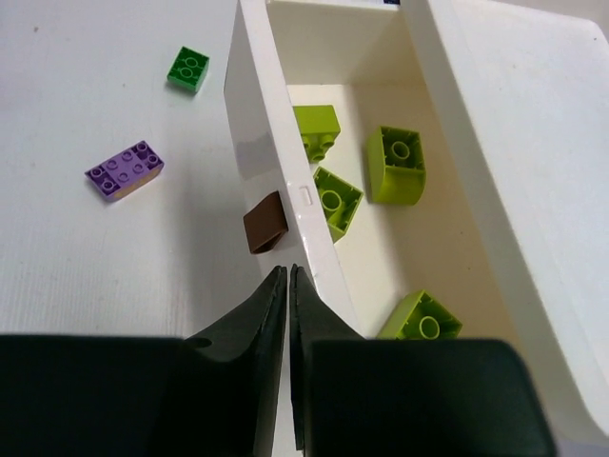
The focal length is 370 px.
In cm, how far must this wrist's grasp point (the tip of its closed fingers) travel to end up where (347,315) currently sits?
2.8

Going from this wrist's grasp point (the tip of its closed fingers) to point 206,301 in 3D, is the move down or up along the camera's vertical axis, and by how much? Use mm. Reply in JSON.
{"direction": "down", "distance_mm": 47}

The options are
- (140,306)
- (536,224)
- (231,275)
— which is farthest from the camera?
(231,275)

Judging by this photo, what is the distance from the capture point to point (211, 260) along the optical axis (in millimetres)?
366

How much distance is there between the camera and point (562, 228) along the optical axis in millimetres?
194

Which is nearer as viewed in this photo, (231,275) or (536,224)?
(536,224)

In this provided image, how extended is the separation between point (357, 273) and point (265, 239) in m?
0.077

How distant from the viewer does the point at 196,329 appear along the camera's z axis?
1.114 feet

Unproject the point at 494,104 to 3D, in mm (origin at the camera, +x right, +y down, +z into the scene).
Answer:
(108, -74, 210)

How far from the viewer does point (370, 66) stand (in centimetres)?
26.5

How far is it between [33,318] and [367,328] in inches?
10.65

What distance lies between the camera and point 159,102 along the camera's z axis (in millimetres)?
404

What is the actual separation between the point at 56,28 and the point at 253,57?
34.6cm

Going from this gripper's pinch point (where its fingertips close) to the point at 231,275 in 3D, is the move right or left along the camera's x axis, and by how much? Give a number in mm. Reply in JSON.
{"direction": "left", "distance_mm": 66}

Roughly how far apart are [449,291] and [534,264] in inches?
3.24

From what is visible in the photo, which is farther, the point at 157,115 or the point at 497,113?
the point at 157,115

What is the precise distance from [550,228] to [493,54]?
11.4cm

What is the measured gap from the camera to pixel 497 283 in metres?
0.176

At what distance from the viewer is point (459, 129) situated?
0.631ft

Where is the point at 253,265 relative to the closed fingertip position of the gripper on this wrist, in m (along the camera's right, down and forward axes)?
(-0.046, 0.015, 0.230)

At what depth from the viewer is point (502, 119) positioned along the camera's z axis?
0.208m

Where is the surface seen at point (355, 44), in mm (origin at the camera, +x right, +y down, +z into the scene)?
(33, -126, 245)

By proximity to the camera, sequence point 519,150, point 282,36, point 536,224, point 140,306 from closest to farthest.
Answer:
point 536,224
point 519,150
point 282,36
point 140,306

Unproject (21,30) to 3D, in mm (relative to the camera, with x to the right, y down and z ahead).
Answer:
(-290, -208, 379)

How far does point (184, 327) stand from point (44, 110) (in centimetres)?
25.2

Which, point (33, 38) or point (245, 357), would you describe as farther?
point (33, 38)

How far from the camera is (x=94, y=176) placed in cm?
33.3
